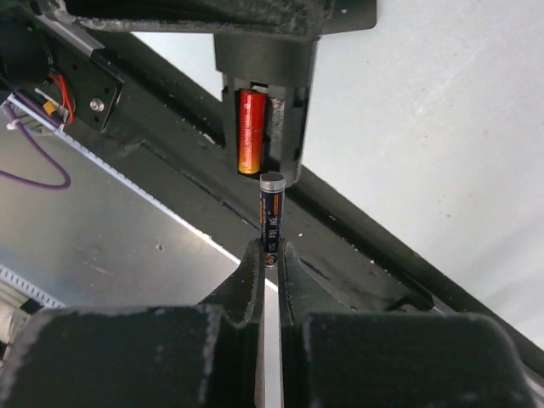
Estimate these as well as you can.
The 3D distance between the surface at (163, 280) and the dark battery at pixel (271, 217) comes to 42.1 cm.
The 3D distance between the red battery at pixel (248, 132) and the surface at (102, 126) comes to 30.6 cm.
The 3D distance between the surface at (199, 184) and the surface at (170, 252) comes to 13.0 cm.
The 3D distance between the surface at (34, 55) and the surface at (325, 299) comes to 40.4 cm.
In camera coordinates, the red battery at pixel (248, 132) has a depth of 14.8 cm.
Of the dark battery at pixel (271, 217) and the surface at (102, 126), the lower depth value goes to the dark battery at pixel (271, 217).
